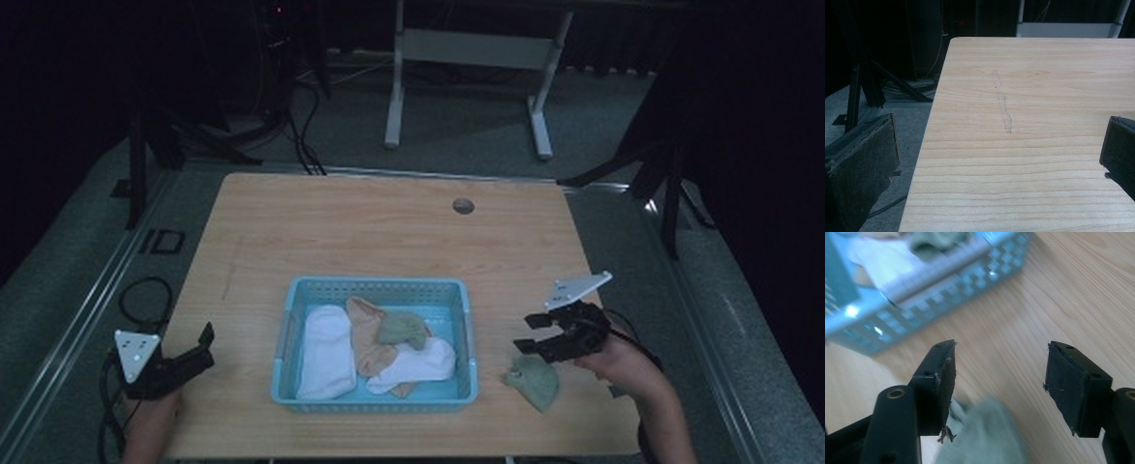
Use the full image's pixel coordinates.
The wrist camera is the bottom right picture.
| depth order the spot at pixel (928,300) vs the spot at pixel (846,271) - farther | spot at pixel (846,271) |
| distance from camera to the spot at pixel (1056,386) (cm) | 9.4 |
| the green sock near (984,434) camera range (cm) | 18.2 |
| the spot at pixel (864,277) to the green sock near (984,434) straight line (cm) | 21.2 |
